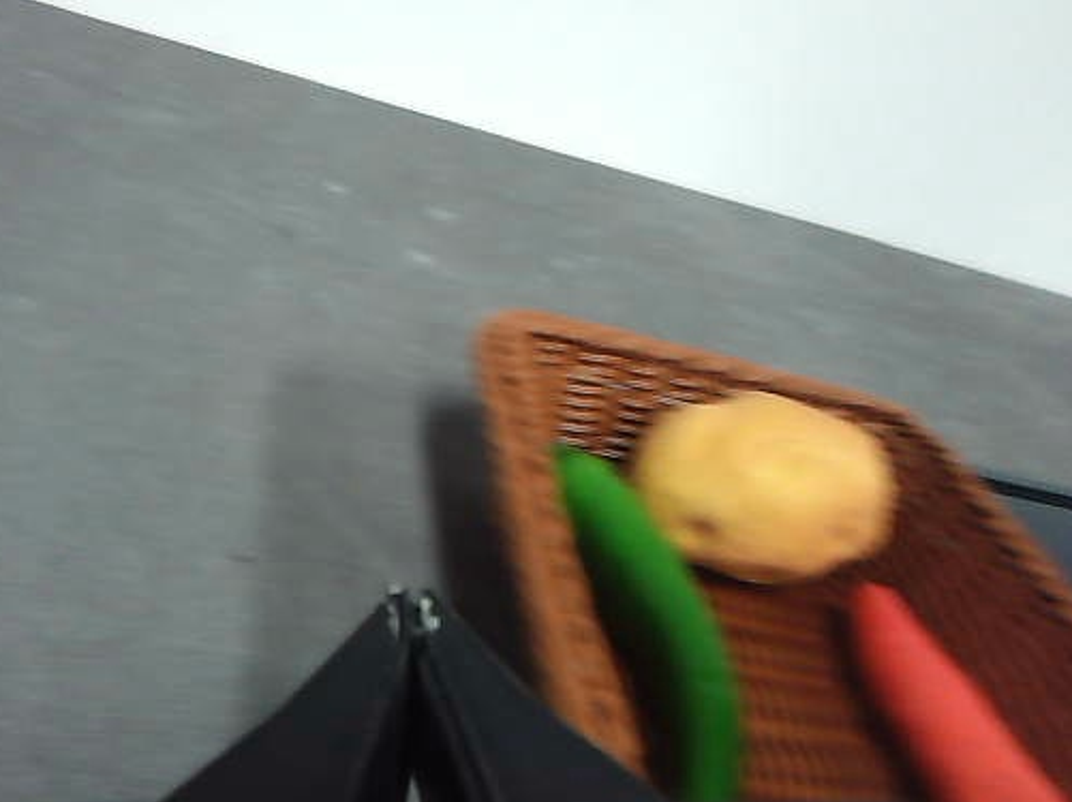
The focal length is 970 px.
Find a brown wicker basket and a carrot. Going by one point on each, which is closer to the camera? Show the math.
Brown wicker basket: at (568, 371), depth ≈ 37.2 cm
Carrot: at (963, 734), depth ≈ 28.0 cm
Compare the depths: 28.0 < 37.2
Closer to the camera: carrot
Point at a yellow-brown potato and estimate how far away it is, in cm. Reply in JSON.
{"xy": [764, 486], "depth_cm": 31.8}
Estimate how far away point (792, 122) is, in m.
0.803
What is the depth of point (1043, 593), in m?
0.320
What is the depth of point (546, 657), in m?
0.233
